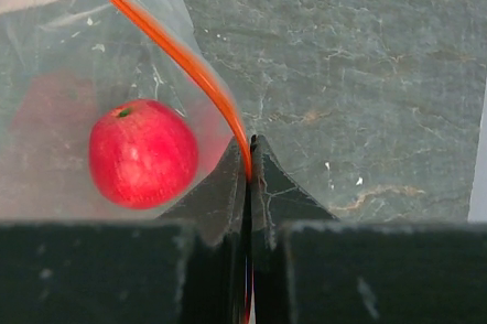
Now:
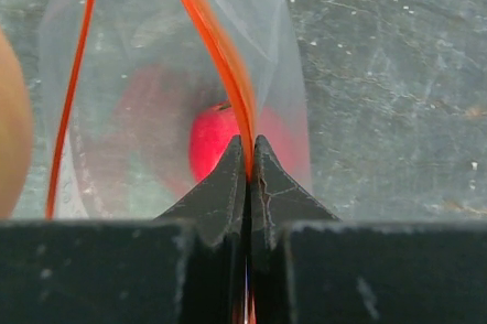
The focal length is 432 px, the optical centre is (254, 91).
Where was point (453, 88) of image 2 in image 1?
[285, 99]
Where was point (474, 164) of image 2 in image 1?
[327, 164]
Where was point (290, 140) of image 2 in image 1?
hidden
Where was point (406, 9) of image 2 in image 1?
[219, 37]
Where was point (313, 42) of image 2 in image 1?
[133, 84]
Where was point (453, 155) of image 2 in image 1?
[304, 161]
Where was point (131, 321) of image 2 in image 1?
on the gripper
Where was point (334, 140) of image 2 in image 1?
hidden
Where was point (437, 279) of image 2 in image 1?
on the gripper
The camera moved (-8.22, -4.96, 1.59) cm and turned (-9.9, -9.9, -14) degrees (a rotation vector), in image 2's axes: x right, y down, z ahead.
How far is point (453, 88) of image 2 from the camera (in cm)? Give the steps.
In image 1: (285, 99)
Lens distortion: small
With the camera's turn undone = (285, 99) rotated by (9.9, 9.9, 14) degrees = (368, 41)
Disparity in x = 368 - 453 = -85 px
Pixels from centre = 368 - 254 = 114 px
Depth = (focal length * move right - pixels from centre * move ahead) / disparity = (432 * (-8.22) - 114 * 1.59) / (-85) = (-3551.04 - 181.26) / (-85) = -3732.3 / (-85) = 43.9 cm
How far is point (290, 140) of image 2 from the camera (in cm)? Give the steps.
In image 1: hidden, so can't triangulate
Depth ≈ 38.8 cm
